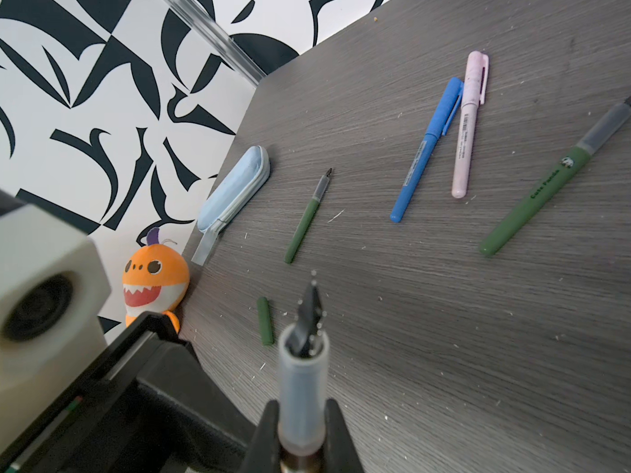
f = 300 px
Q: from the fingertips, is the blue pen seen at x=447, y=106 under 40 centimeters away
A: yes
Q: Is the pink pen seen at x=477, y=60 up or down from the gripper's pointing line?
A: up
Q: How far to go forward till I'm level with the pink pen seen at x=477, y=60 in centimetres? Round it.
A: 25 centimeters
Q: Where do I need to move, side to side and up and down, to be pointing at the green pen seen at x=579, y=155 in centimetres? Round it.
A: right: 17 centimeters; up: 5 centimeters
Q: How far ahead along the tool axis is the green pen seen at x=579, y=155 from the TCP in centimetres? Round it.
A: 13 centimeters
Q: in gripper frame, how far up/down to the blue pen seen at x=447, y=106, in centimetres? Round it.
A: up: 7 centimeters
